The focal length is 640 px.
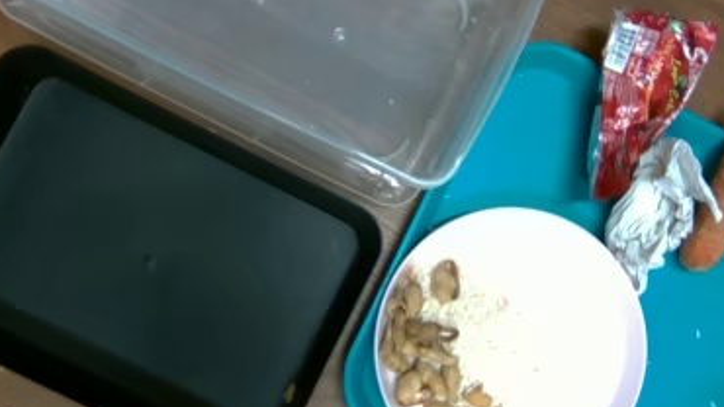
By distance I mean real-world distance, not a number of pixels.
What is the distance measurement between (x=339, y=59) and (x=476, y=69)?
9.5cm

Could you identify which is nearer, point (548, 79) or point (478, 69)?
point (478, 69)

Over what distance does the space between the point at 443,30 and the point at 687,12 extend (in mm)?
190

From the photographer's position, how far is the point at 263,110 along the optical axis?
0.354 meters

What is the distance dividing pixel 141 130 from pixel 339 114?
13.6 cm

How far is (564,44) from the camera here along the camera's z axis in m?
0.476

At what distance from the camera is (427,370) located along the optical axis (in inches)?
16.59

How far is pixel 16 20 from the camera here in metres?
0.427

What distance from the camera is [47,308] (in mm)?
411

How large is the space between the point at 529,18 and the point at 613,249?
0.572 feet

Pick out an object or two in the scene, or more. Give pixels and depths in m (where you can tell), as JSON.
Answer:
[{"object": "clear plastic rectangular tub", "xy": [251, 6]}, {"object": "shallow black rectangular tray", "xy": [135, 263], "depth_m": 0.420}]

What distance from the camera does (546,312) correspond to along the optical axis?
0.446m

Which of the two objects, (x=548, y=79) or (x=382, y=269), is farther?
(x=548, y=79)

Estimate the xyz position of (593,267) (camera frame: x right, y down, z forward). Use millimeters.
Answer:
(158, 44, 441)

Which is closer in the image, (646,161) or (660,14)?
(646,161)

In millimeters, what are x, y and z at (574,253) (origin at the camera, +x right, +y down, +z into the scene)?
(145, 34, 442)

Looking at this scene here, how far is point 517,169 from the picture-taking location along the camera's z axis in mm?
459

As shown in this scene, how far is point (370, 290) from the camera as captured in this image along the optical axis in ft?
1.423
